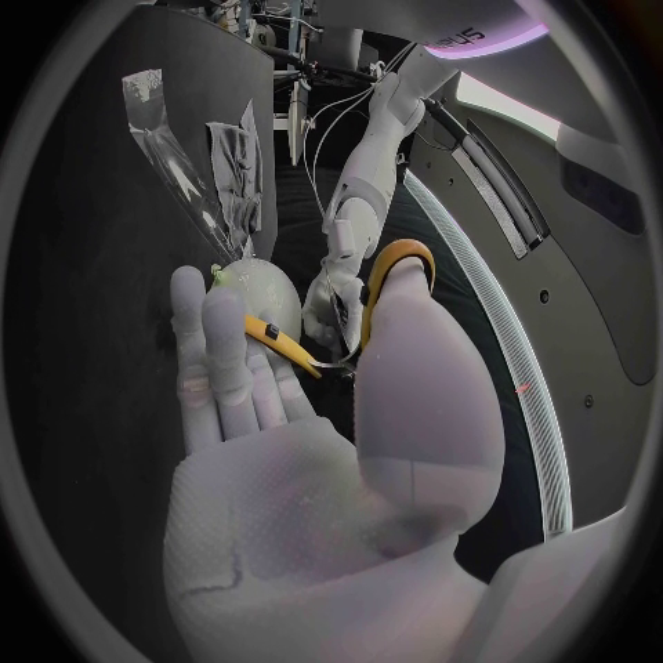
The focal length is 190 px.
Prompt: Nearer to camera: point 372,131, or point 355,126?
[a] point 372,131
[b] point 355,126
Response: [a] point 372,131

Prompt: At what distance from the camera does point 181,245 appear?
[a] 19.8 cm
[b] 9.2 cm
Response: [a] 19.8 cm

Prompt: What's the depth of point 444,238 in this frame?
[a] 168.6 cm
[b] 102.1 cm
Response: [a] 168.6 cm

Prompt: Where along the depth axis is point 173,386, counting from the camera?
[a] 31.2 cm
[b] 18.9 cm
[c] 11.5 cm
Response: [b] 18.9 cm

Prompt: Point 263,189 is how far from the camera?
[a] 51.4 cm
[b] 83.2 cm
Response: [a] 51.4 cm

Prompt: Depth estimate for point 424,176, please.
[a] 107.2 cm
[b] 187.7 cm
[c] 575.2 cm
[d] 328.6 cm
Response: [b] 187.7 cm

